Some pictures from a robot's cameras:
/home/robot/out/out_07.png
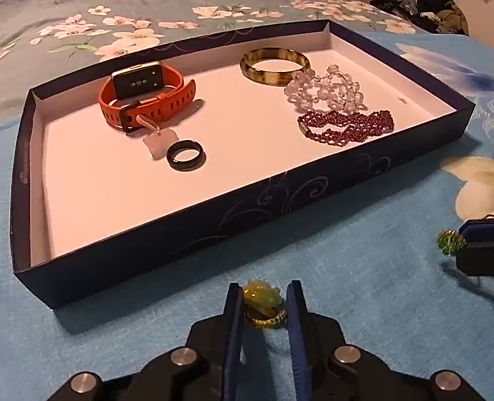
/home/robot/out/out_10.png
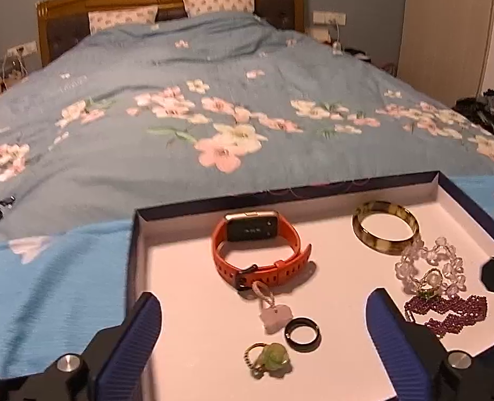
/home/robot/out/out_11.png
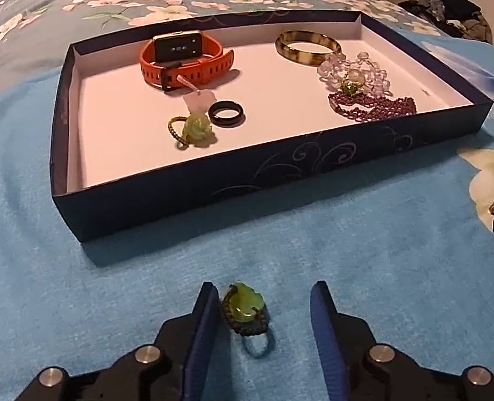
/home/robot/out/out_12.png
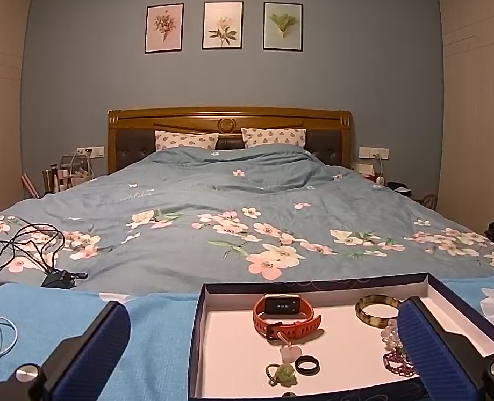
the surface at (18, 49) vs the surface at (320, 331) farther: The surface at (18, 49).
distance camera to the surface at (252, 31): 2.241 m.
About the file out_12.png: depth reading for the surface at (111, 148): 2.324 m.
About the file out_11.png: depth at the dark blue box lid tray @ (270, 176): 0.162 m.
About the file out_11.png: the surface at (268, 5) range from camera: 0.662 m.
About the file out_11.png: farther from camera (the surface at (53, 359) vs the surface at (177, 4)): The surface at (177, 4).
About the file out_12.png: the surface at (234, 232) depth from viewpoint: 0.772 m.
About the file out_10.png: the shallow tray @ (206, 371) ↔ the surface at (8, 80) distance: 2.485 m.
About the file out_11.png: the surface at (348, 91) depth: 0.231 m.
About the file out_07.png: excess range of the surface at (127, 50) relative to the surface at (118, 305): 0.323 m.
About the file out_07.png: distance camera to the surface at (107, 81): 0.229 m.
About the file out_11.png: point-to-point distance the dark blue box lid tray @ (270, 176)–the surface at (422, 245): 0.085 m.
